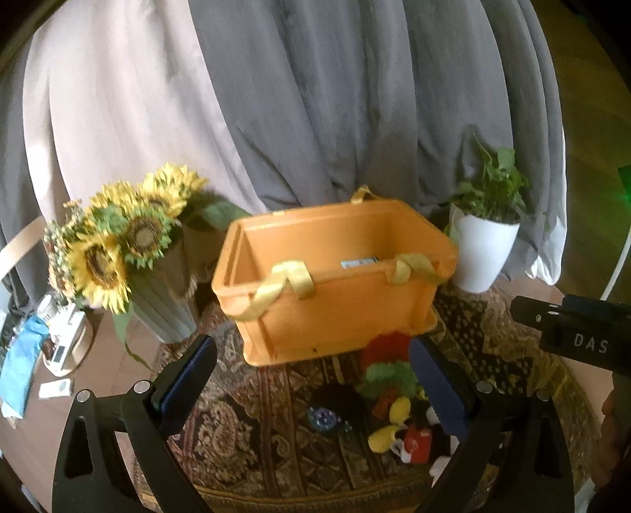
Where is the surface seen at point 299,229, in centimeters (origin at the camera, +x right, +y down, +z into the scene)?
(-2.2, -6.3, 39.6)

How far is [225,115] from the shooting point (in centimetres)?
36.7

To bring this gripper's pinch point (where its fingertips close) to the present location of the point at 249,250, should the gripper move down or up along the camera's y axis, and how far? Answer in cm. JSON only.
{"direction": "up", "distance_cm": 6.3}

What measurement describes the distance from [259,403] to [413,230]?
329mm

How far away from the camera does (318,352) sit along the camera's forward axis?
1.033 ft

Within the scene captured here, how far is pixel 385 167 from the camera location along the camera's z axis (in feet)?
1.212

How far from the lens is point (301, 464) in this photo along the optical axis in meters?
0.201

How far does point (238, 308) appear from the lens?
243mm

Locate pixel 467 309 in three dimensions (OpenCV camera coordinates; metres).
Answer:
(0.270, 0.072, 0.359)

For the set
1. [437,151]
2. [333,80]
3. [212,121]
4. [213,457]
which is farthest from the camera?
[437,151]

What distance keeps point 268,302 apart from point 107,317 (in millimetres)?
480

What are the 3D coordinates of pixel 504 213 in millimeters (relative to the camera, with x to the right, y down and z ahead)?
(330, -94, 315)

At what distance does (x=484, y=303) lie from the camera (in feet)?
1.192

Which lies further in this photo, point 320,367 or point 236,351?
point 236,351

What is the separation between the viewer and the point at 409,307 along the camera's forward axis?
1.008ft

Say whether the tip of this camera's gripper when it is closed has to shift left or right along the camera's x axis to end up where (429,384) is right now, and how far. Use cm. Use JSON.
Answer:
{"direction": "right", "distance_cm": 4.7}

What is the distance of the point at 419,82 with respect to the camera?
329mm

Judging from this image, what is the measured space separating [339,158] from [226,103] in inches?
9.16

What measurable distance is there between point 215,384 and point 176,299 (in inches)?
5.25

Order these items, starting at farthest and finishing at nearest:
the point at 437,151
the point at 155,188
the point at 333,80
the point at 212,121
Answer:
1. the point at 437,151
2. the point at 212,121
3. the point at 333,80
4. the point at 155,188

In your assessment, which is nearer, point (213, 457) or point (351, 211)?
point (213, 457)

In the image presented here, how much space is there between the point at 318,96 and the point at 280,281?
29.3 cm

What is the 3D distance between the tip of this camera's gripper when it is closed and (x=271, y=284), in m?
0.112

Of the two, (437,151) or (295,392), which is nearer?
(295,392)

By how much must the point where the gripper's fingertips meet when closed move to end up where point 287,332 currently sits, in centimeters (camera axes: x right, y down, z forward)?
(-3.2, 4.6, 16.7)

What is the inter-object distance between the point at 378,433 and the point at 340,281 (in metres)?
0.171

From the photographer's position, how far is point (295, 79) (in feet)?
0.978
